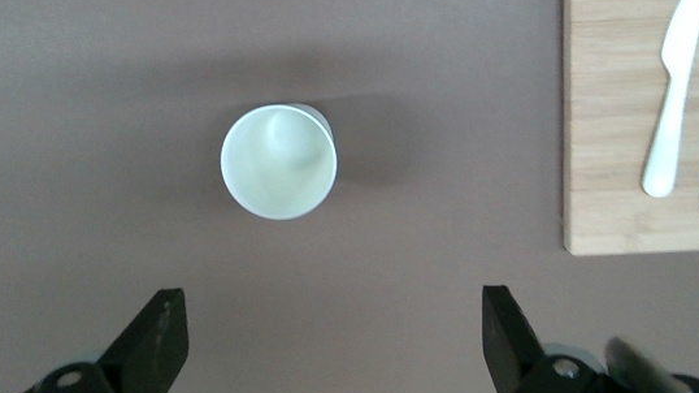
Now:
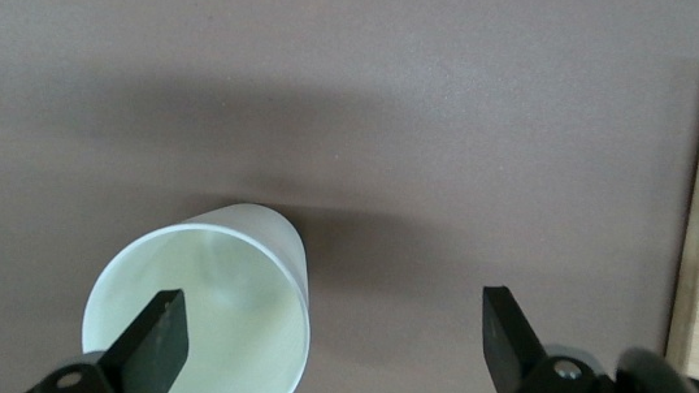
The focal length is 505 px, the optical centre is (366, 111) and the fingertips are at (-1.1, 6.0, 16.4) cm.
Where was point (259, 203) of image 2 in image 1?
[296, 102]
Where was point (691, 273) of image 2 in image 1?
[567, 91]
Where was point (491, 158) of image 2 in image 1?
[432, 46]
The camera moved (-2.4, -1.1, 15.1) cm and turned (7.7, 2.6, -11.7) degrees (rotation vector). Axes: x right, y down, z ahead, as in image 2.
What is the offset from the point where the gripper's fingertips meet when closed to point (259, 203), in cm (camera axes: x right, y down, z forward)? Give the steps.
Same point in image 1: (296, 102)
Lens distortion: small
Without the rotation = (296, 102) rotated by (-7.7, -2.6, 11.7) degrees = (269, 153)
Disparity in y = 153 - 203 = -50 px
Pixels from centre = 153 - 111 = 42 px
Depth = (focal length * move down - pixels from centre * move ahead) / disparity = (505 * (-1.1) - 42 * 15.1) / (-50) = (-555.5 - 634.2) / (-50) = -1189.7 / (-50) = 23.8 cm
Right of the camera = (x - centre x) * depth / focal length = (259 - 366) * 23.8 / 505 = -5.0 cm
Down from the camera = (y - centre y) * depth / focal length = (203 - 111) * 23.8 / 505 = 4.3 cm
Offset = (right, down, depth) - fingertips = (-5.0, 4.3, 23.8) - (-1.1, 6.0, 16.4) = (-3.9, -1.7, 7.4) cm
Between the fingers? no
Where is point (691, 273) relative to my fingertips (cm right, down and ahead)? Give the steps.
Same point in image 1: (567, 91)
Lens distortion: small
Without the rotation = (567, 91) rotated by (-7.7, -2.6, 11.7) degrees = (536, 197)
Disparity in x = 536 - 691 = -155 px
Pixels from centre = 536 - 366 = 170 px
Depth = (focal length * move right - pixels from centre * move ahead) / disparity = (505 * (-2.4) - 170 * 15.1) / (-155) = (-1212 - 2567) / (-155) = -3779 / (-155) = 24.4 cm
Right of the camera ≈ 15.9 cm
Down from the camera ≈ 8.0 cm
Offset = (right, down, depth) - fingertips = (15.9, 8.0, 24.4) - (-1.1, 6.0, 16.4) = (17.0, 2.0, 8.0) cm
Between the fingers? no
